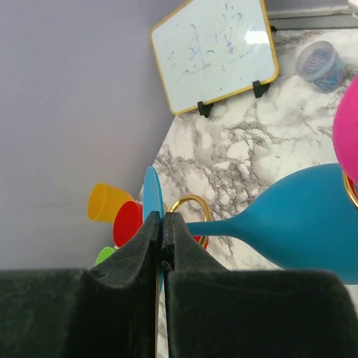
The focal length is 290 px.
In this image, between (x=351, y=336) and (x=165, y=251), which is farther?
(x=165, y=251)

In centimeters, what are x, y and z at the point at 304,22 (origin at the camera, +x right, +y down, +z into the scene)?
(23.4, -29.1, 54.4)

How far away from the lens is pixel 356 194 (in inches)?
5.89

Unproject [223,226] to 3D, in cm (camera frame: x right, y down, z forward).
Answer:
(2.7, 2.9, 17.9)

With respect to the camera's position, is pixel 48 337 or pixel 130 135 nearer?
pixel 48 337

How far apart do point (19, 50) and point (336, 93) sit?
0.60 meters

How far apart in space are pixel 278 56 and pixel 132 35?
1.128 feet

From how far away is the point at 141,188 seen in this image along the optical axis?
2.814 feet

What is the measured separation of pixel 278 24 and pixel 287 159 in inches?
11.69

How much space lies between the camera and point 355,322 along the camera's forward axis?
3.2 centimetres

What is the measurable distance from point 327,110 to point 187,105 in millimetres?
321

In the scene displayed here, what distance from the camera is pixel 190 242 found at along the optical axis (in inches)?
3.97

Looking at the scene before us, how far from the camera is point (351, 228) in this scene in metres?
0.15

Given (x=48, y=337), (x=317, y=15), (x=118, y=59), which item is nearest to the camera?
(x=48, y=337)

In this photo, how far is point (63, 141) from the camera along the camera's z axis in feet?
2.30

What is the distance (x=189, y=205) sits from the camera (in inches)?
25.34

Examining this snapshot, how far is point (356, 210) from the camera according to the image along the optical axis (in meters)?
0.15
